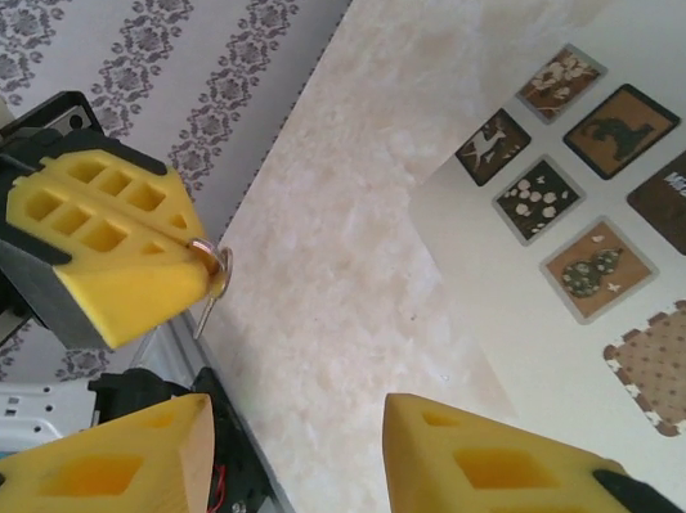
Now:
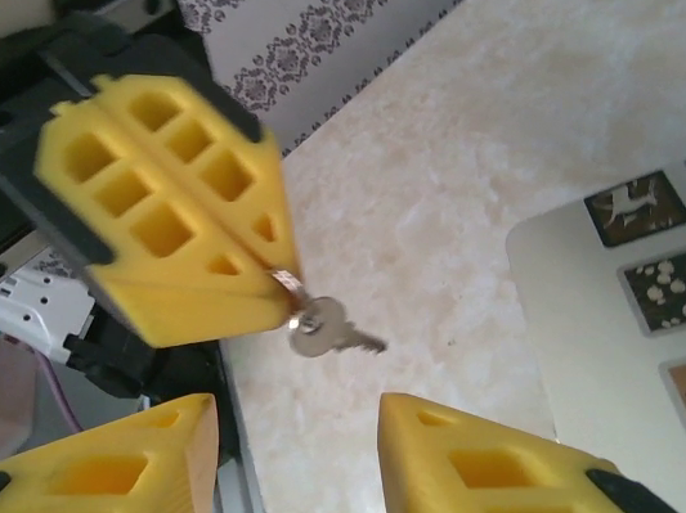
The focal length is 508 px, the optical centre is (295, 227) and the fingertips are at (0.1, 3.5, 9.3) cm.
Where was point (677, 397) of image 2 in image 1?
[558, 286]
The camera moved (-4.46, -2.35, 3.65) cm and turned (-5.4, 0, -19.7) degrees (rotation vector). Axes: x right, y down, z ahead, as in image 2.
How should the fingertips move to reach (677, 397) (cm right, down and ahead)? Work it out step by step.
Same point in image 1: (558, 286)
Lens distortion: small
Corrected for the turn = (558, 286) rotated by (5.4, 0, 19.7) degrees = (528, 323)
Parallax in x = 528 - 677 = -149 px
Pixels from centre = 528 - 295 = 233 px
Depth = (focal length * move right - pixels from centre * move ahead) / parallax = (508 * (-4.46) - 233 * 3.65) / (-149) = (-2265.68 - 850.45) / (-149) = -3116.13 / (-149) = 20.9 cm
Right of the camera ≈ 16.0 cm
Down from the camera ≈ 7.1 cm
From the fingertips = (right, down, depth) - fingertips = (16.0, 7.1, 20.9) - (0.1, 3.5, 9.3) = (15.9, 3.6, 11.6) cm
Between the fingers? no
